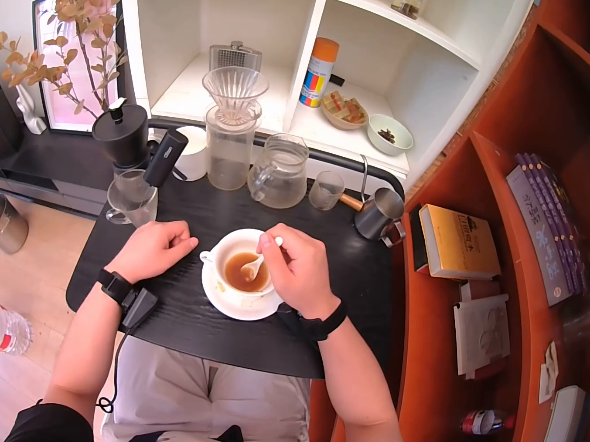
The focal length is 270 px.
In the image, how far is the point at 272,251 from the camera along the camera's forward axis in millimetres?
317

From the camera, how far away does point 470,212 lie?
2.153ft

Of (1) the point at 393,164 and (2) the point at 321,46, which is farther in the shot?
(1) the point at 393,164

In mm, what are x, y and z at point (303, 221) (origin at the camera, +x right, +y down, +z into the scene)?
(17, 1, 527)

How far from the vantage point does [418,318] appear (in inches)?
21.53

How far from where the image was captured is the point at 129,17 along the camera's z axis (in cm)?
33.9

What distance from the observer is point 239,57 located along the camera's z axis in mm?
525

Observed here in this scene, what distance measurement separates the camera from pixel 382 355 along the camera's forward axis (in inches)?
17.38

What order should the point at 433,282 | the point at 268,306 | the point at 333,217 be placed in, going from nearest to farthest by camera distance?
the point at 268,306
the point at 333,217
the point at 433,282

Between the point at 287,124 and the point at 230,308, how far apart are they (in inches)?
16.65

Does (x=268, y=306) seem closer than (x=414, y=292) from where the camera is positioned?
Yes

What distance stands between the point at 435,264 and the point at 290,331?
1.205 feet

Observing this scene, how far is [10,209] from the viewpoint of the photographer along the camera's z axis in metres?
0.703

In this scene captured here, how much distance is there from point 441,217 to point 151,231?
2.039ft

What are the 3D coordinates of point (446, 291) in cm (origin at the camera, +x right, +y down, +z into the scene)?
(39.8, 17.5, 59.3)

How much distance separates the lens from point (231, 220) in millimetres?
502

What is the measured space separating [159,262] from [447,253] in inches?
23.03

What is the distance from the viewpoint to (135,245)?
33.9cm

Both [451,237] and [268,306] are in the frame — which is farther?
[451,237]

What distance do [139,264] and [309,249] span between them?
0.236m

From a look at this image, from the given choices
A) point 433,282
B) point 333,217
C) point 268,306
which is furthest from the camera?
point 433,282

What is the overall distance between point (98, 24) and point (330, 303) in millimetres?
859

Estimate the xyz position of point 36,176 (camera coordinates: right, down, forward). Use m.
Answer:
(-1.141, -0.219, 0.764)
